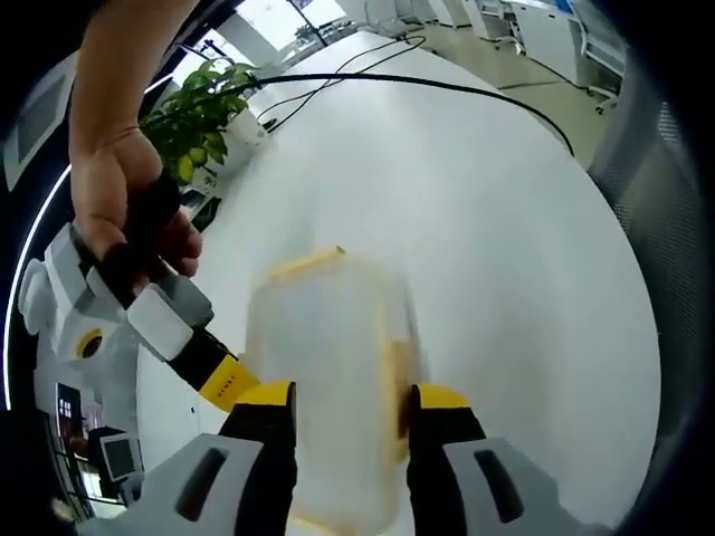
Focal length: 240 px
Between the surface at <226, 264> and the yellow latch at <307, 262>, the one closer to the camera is the yellow latch at <307, 262>.
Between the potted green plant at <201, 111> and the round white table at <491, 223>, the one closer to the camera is the round white table.
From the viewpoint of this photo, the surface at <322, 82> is 54.3 cm away.
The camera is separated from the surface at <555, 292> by 12.5 cm.
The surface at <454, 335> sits 15.6 cm from the camera.
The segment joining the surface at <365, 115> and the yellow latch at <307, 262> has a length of 27.1 cm.
